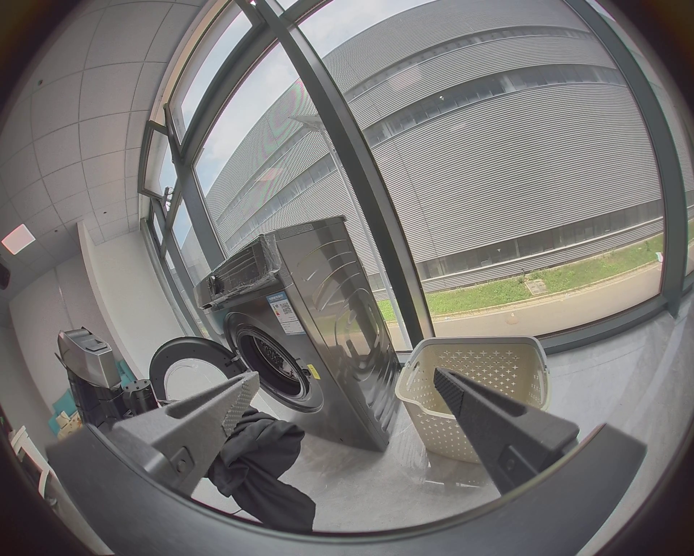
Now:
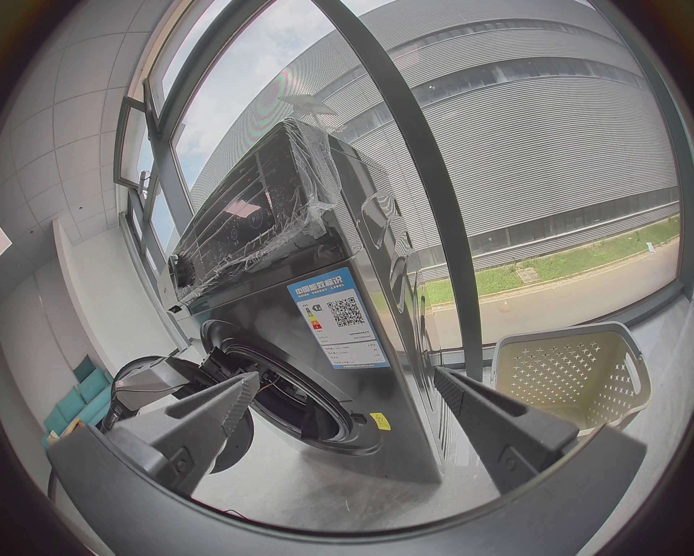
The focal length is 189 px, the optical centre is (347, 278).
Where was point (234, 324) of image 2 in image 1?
[244, 314]
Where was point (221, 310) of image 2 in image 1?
[237, 307]
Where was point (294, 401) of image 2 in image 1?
[282, 376]
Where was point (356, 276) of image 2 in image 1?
[287, 294]
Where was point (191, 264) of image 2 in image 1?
[223, 282]
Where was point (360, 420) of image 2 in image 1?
[307, 376]
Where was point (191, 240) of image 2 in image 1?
[224, 271]
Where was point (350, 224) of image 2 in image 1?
[287, 274]
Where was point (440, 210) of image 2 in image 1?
[382, 246]
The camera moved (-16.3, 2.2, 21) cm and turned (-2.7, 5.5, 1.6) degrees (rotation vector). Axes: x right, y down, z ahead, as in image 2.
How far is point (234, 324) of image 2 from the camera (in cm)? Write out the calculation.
Same point in image 1: (244, 314)
Lens distortion: too large to triangulate
Depth by eye ≈ 25.8 cm
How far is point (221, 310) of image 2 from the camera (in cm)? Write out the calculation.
Same point in image 1: (237, 307)
Lens distortion: too large to triangulate
Depth by eye ≈ 25.1 cm
